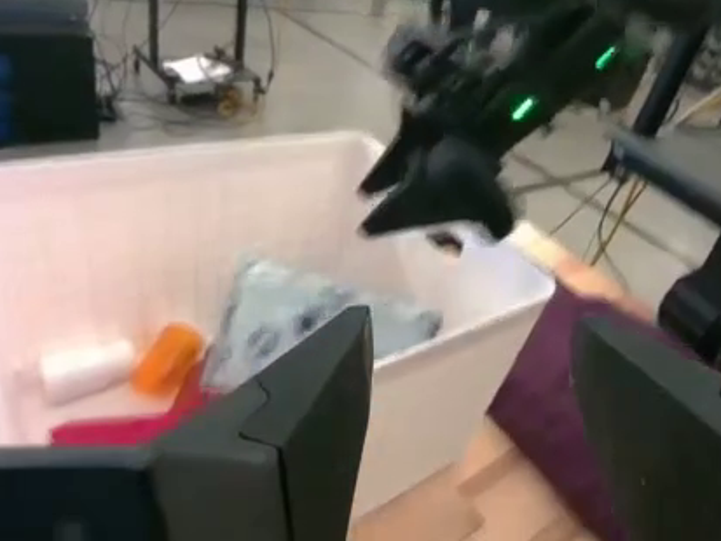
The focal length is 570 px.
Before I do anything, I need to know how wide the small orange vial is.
4 cm
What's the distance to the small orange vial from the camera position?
53 cm
